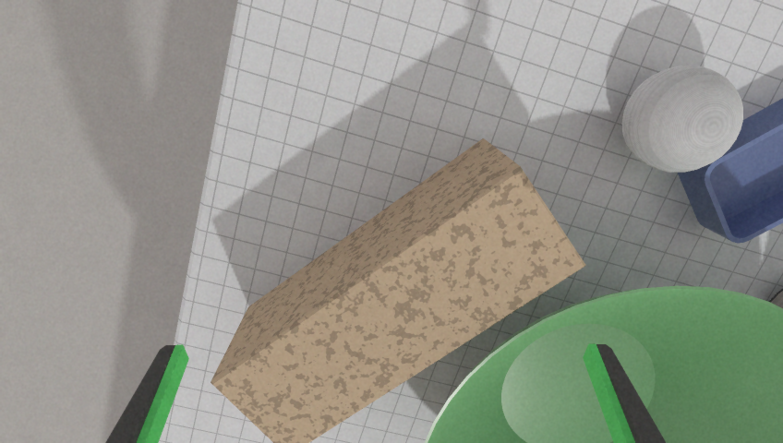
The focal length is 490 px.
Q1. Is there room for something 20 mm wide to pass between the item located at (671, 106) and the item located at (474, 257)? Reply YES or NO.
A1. YES

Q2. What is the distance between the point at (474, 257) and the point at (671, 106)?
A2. 88 mm

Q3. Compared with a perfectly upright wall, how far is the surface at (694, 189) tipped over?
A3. 0°

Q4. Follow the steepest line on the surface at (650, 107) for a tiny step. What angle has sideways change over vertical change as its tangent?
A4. 26°

